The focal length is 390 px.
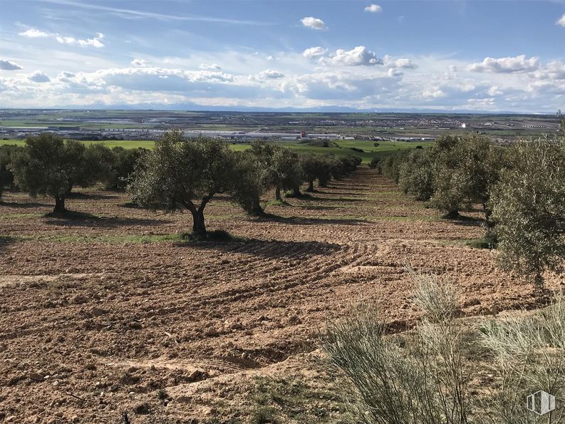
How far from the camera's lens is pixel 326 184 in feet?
247

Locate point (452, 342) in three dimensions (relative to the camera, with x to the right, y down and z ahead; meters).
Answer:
(2.03, 1.55, 4.69)

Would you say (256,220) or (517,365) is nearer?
(517,365)

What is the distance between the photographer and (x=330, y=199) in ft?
171

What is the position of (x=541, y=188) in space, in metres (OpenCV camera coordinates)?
(8.09, -0.73, 12.31)

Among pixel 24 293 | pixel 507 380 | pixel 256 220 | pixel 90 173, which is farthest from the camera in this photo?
pixel 90 173

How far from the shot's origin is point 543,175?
12.7m

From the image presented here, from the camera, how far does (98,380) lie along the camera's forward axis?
8.79 meters

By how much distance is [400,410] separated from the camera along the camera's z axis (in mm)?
4673

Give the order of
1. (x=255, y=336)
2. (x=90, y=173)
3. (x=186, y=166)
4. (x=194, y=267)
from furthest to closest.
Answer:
1. (x=90, y=173)
2. (x=186, y=166)
3. (x=194, y=267)
4. (x=255, y=336)

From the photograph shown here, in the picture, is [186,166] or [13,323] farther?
[186,166]

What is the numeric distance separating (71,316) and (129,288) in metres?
2.92

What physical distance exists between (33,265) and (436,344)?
18.9 meters

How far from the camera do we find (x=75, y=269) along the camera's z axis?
58.5 ft

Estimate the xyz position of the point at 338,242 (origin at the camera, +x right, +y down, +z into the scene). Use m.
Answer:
(3.47, 1.89, 24.33)

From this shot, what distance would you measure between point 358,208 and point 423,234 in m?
15.7

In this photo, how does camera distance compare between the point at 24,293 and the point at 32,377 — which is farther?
the point at 24,293

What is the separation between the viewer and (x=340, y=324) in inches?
209

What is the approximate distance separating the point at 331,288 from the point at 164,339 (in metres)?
6.97

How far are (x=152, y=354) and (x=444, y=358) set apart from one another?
25.8ft

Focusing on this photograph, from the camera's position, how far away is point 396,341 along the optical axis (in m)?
6.81

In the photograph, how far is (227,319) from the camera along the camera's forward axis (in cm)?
1244

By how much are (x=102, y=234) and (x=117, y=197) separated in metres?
25.3
